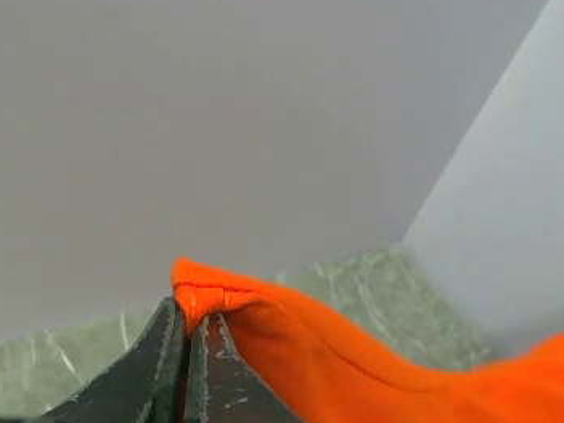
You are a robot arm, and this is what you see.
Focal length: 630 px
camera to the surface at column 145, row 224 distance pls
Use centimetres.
66.1
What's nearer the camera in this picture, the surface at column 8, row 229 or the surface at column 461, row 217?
surface at column 8, row 229
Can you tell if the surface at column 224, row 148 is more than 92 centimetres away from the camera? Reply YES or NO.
NO
